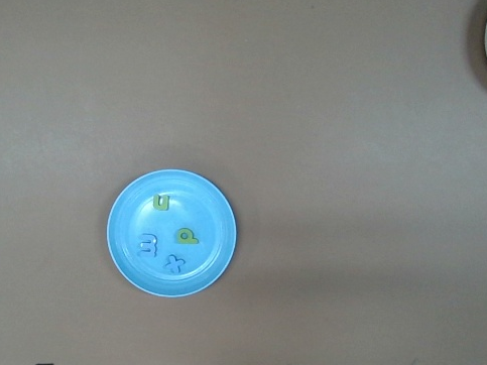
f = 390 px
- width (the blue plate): 20.0 cm
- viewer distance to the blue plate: 62.7 cm
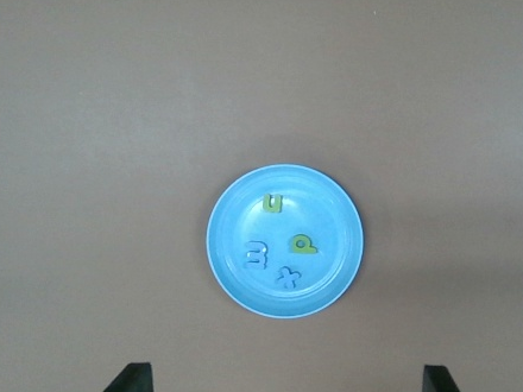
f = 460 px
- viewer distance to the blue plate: 60.7 cm
